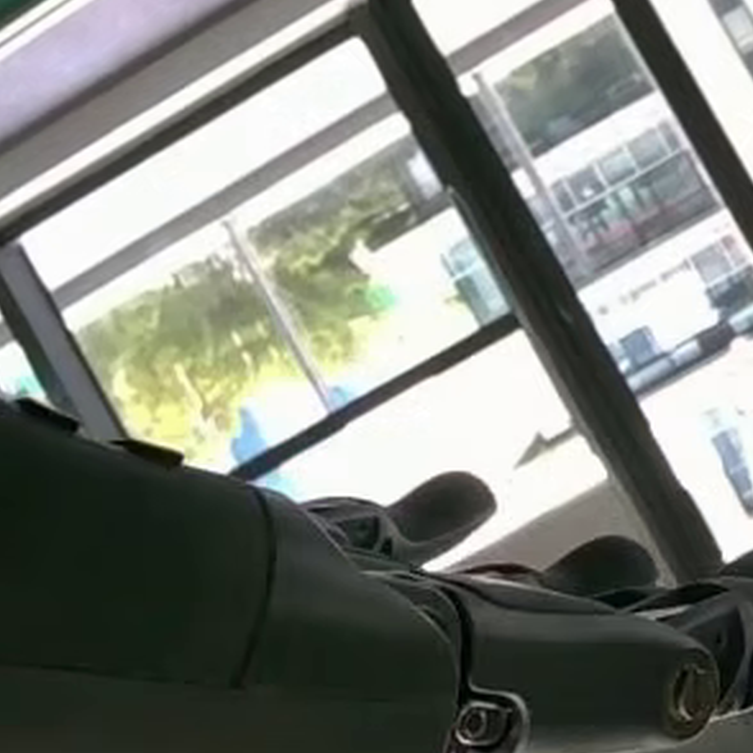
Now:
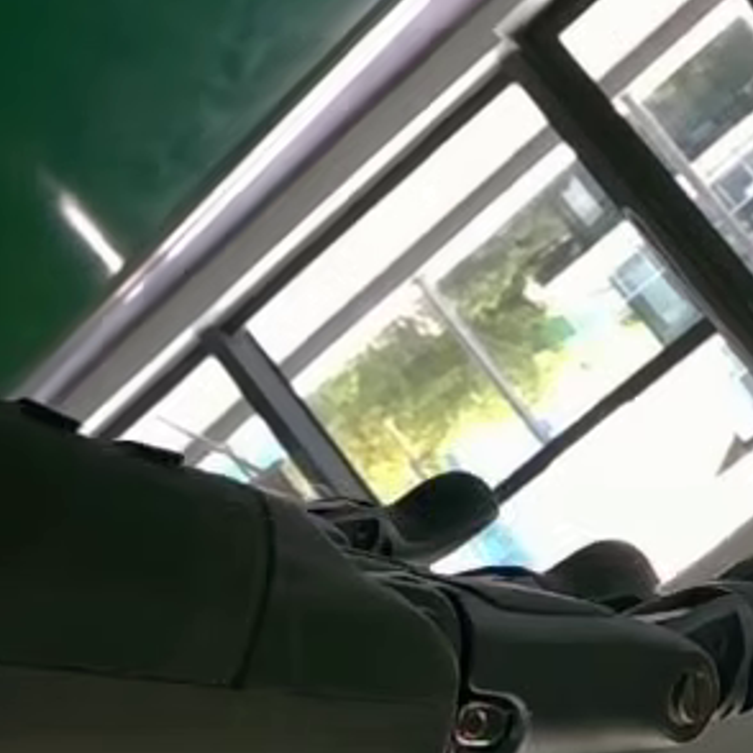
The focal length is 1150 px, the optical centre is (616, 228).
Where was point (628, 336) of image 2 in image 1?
[449, 316]
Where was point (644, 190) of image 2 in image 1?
[475, 175]
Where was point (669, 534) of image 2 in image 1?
hidden
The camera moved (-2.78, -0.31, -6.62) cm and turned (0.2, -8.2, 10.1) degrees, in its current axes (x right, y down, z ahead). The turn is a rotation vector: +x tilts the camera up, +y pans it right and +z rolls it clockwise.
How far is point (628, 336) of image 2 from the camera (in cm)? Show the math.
Same point in image 1: (449, 316)
Lens distortion: small
Without the rotation = (449, 316) rotated by (-0.2, 8.2, -10.1) degrees = (632, 332)
Disparity in x = 632 - 628 = 4 px, too small to triangulate
Depth by eye ≈ 324.7 cm
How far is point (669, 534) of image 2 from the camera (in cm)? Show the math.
Same point in image 1: hidden, so can't triangulate
Depth by eye ≈ 325.3 cm
